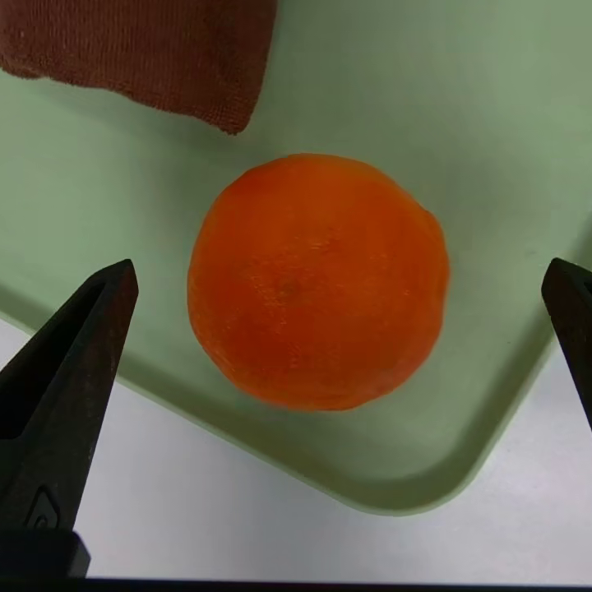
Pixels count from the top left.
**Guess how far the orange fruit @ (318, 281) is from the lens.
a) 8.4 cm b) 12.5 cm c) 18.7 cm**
b) 12.5 cm

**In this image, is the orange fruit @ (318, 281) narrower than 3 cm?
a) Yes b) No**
b) No

